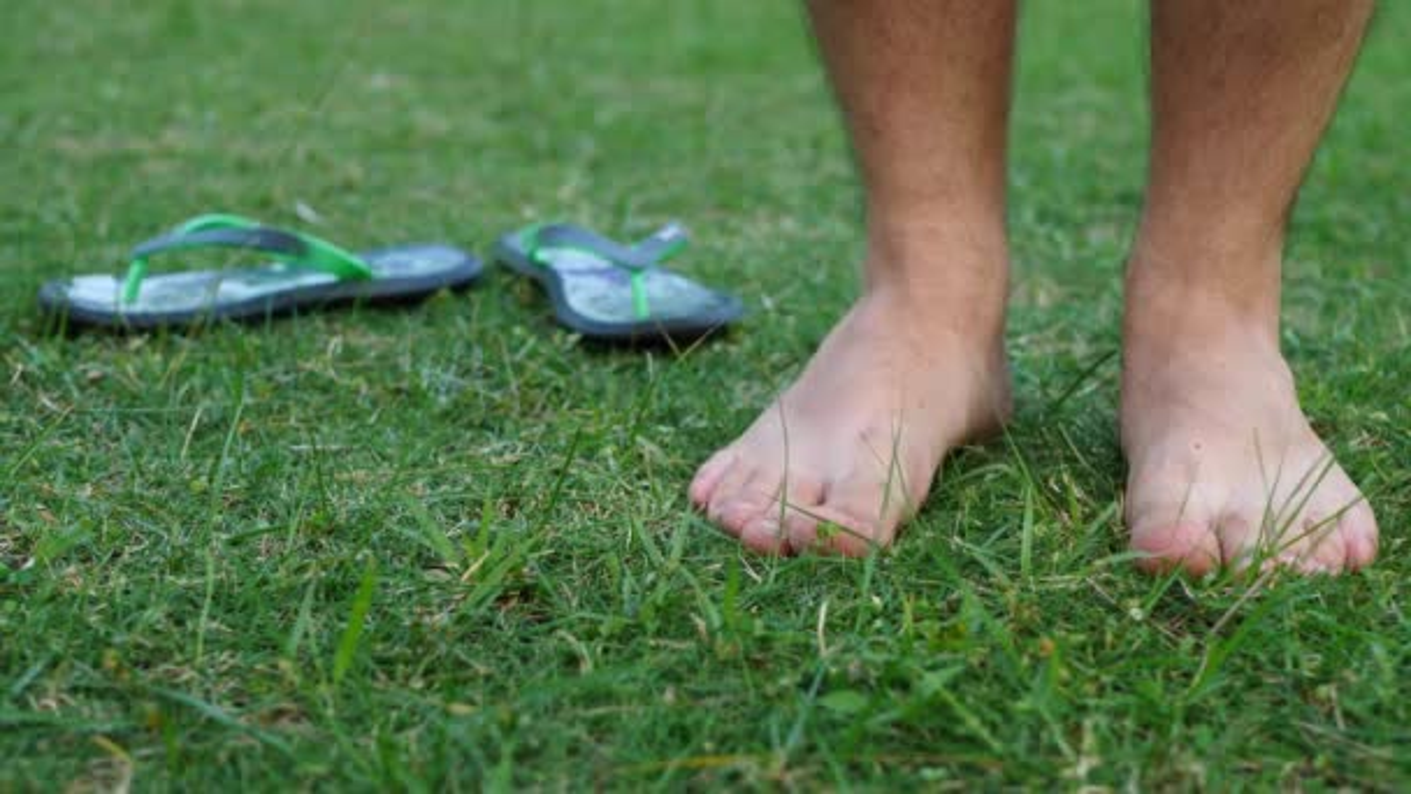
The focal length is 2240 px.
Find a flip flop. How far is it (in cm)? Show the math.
Position in the image: (254, 284)
Endpoints: (40, 293), (481, 265)
Apparent size = sqrt((481 - 40)**2 + (293 - 265)**2) = 442 px
True size ~ 26.0 cm
Depth = focal length * true size / apparent size = 2240 * 26.0 / 442 = 131.8 cm
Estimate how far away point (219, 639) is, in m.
0.914
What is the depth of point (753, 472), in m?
1.049
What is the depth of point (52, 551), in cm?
95.8
